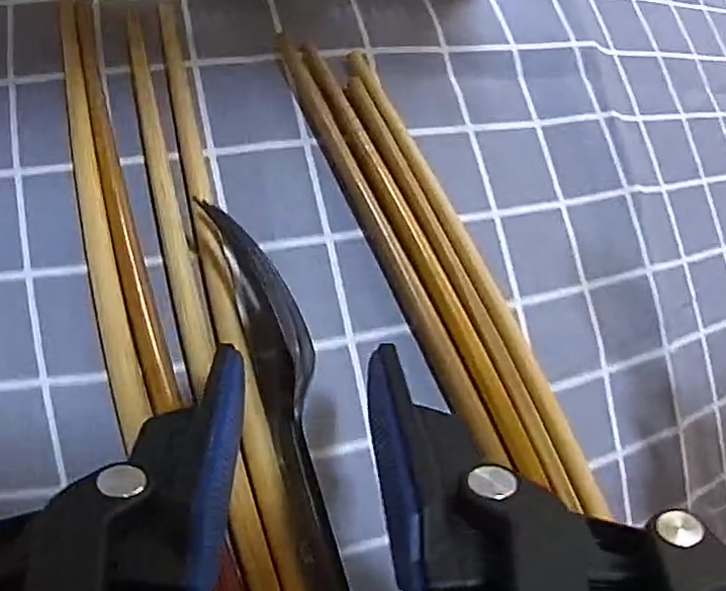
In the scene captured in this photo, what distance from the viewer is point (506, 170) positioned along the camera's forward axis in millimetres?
185

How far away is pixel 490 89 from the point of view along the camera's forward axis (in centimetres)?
18.9

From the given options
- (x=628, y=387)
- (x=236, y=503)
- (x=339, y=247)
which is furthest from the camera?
(x=628, y=387)

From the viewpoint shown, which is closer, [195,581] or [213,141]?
[195,581]

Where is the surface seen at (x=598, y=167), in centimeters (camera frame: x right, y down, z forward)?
(8.0, -4.1, 19.7)

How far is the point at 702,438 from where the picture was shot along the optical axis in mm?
195

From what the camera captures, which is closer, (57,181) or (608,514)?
(57,181)

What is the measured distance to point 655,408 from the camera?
0.622 feet

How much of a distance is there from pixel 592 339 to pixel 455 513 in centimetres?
12.1

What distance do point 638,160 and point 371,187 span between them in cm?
10.4

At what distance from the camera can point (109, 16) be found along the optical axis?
0.505 ft

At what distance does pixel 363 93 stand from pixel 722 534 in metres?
0.204

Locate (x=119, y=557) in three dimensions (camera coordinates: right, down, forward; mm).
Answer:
(-29, 34, 69)

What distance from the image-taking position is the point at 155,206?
0.492 feet

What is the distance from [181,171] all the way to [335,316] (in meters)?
0.055

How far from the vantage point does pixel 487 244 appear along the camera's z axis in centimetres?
17.9

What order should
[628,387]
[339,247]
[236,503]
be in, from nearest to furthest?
[236,503]
[339,247]
[628,387]

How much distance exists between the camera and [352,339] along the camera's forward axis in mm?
162

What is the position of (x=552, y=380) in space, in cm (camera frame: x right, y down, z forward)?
(5.6, 2.6, 17.9)

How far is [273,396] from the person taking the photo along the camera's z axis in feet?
0.495

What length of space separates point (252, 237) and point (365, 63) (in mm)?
64

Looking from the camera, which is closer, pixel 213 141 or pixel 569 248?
pixel 213 141

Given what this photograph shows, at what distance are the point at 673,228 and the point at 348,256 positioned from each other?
124 mm
